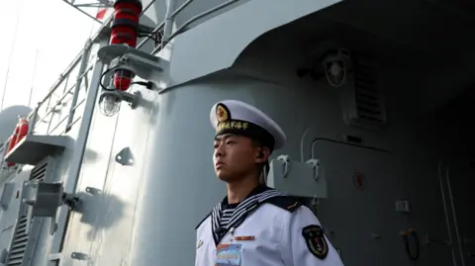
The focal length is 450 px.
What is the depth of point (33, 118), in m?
5.344
